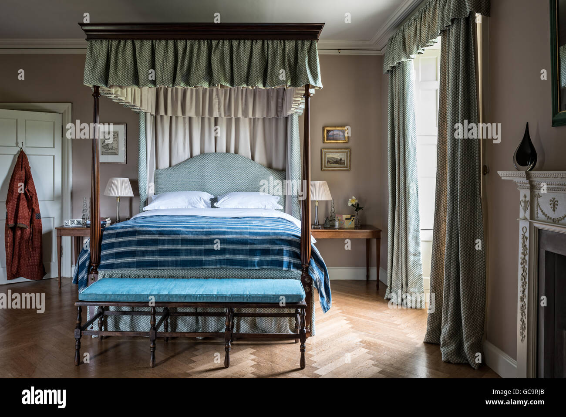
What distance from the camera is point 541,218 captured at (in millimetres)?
2172

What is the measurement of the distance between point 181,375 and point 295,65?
2.29m

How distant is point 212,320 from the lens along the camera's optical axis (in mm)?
3166

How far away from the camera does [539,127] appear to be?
226 centimetres

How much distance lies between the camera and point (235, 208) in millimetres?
4441

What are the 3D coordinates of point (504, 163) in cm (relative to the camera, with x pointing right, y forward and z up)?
(142, 262, 29)

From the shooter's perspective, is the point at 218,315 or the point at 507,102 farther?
the point at 218,315

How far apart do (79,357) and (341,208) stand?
342 centimetres

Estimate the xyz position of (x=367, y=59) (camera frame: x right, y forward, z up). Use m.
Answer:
(1.07, 5.16, 1.88)

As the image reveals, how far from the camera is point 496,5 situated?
267 centimetres

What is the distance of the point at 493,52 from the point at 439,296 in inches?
71.2

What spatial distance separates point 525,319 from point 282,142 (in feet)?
11.3

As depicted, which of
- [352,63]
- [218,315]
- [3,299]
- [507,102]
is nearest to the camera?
[507,102]

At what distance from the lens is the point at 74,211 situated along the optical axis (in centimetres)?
522

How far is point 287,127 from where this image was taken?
5.04m

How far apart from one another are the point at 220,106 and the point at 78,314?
297 centimetres

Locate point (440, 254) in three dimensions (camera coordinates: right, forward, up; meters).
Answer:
(1.24, 3.22, -0.36)

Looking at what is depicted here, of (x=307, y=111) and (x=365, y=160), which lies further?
(x=365, y=160)

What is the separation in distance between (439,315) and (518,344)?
2.86 feet

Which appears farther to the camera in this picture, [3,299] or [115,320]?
[3,299]

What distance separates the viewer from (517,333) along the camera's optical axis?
2.42 meters

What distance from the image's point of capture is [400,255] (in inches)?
170

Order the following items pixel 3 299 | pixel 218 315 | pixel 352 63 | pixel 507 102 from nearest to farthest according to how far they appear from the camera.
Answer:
pixel 507 102
pixel 218 315
pixel 3 299
pixel 352 63
